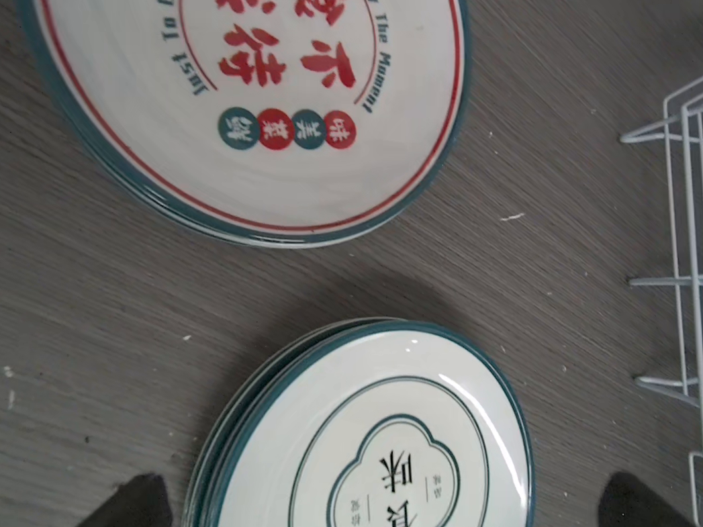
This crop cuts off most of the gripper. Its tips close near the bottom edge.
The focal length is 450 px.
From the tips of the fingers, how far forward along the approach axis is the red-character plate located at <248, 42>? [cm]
about 16.0 cm
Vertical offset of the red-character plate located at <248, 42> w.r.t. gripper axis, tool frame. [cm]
7.4 cm up
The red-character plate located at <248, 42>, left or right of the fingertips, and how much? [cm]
5.7 cm left
